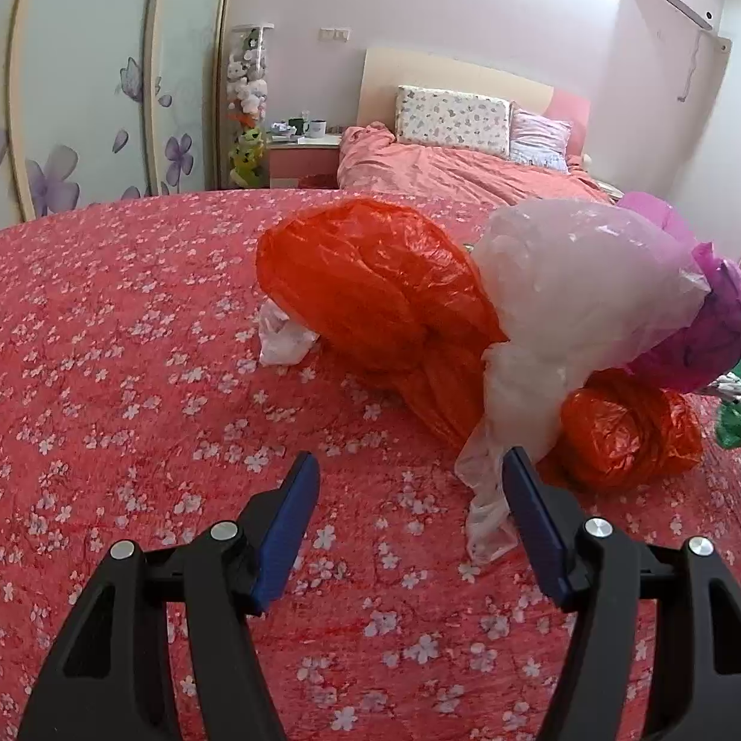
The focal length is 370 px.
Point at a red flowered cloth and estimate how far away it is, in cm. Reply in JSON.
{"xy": [104, 401], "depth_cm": 15.4}
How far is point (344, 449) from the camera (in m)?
0.17
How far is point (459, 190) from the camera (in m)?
1.30
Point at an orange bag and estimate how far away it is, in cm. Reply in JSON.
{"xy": [368, 273], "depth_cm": 16.0}
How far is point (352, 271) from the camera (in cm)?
16.0
